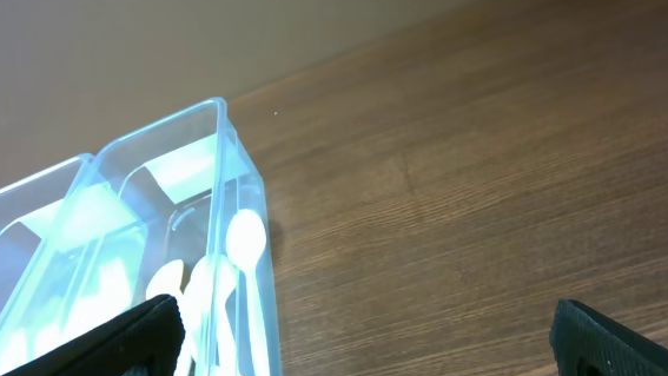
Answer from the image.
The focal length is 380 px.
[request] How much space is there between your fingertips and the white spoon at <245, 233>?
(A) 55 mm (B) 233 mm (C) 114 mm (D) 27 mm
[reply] B
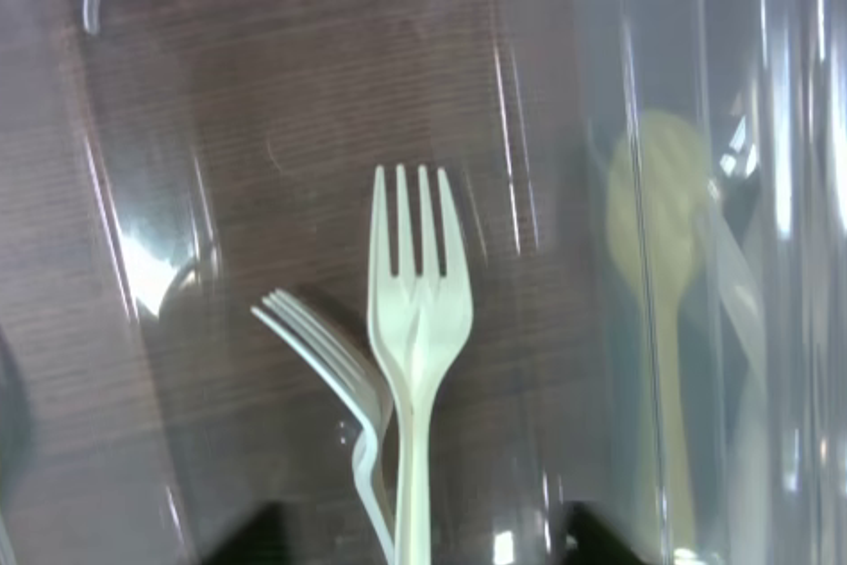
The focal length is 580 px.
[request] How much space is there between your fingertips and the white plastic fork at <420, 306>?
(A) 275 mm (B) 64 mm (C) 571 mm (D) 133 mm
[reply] B
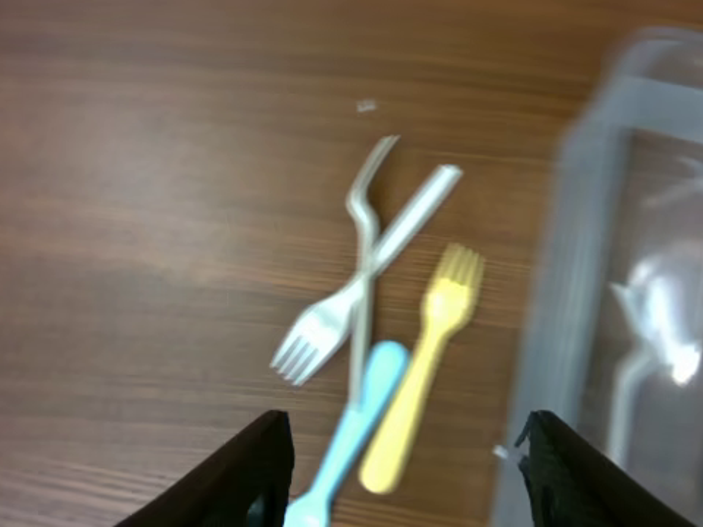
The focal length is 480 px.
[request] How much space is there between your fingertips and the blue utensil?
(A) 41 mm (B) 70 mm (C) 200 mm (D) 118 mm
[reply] C
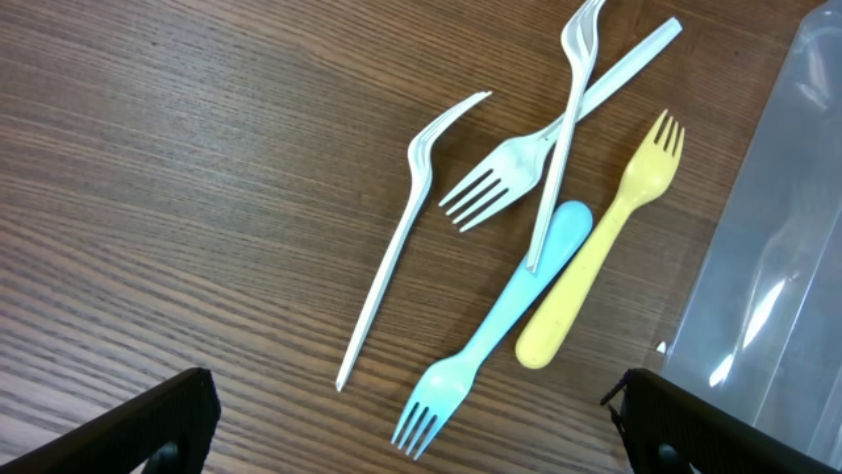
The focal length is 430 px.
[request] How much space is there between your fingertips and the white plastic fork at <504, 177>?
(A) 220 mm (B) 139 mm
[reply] B
